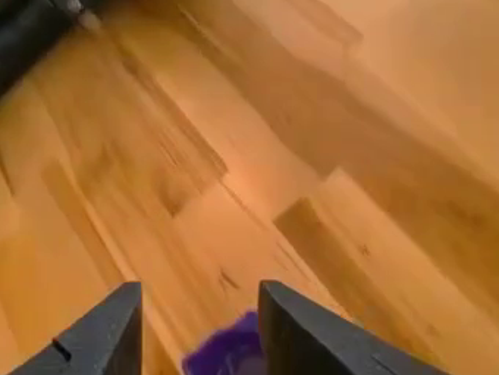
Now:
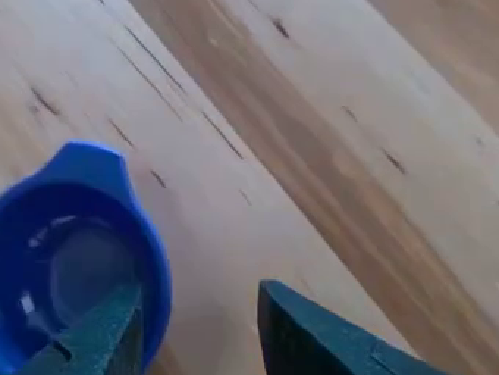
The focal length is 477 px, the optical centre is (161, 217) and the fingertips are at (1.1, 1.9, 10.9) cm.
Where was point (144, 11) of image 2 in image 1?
[287, 234]
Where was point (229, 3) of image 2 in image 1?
[338, 238]
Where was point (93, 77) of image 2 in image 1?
[258, 269]
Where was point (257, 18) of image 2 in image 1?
[353, 247]
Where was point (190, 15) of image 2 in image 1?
[315, 241]
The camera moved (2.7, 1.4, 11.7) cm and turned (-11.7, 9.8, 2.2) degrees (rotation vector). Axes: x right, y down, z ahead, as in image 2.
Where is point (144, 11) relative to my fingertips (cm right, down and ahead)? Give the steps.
In image 1: (287, 234)
Lens distortion: small
Without the rotation = (287, 234) rotated by (11.7, -9.8, -2.2) degrees = (202, 133)
Shift in y = 133 - 11 = 122 px
Pixels from centre = 133 - 217 = -84 px
Depth = (focal length · move down - pixels from centre · move ahead) / shift = (477 · 1.4 - (-84) · 11.7) / 122 = (667.8 - (-982.8)) / 122 = 1650.6 / 122 = 13.5 cm
Right of the camera = (x - centre x) · depth / focal length = (144 - 161) · 13.5 / 477 = -0.5 cm
Down from the camera = (y - centre y) · depth / focal length = (11 - 217) · 13.5 / 477 = -5.8 cm
From the fingertips = (right, down, depth) - fingertips = (-0.5, -5.8, 13.5) - (1.1, 1.9, 10.9) = (-1.6, -7.7, 2.6) cm
If I closed now, would that point be between the fingertips? no
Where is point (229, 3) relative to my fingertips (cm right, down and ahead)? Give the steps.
In image 1: (338, 238)
Lens distortion: small
Without the rotation = (338, 238) rotated by (11.7, -9.8, -2.2) degrees = (250, 136)
Shift in y = 136 - 3 = 133 px
Pixels from centre = 136 - 217 = -81 px
Depth = (focal length · move down - pixels from centre · move ahead) / shift = (477 · 1.4 - (-81) · 11.7) / 133 = (667.8 - (-947.7)) / 133 = 1615.5 / 133 = 12.1 cm
Right of the camera = (x - centre x) · depth / focal length = (229 - 161) · 12.1 / 477 = 1.7 cm
Down from the camera = (y - centre y) · depth / focal length = (3 - 217) · 12.1 / 477 = -5.4 cm
From the fingertips = (right, down, depth) - fingertips = (1.7, -5.4, 12.1) - (1.1, 1.9, 10.9) = (0.6, -7.3, 1.2) cm
If I closed now, would that point be between the fingertips? no
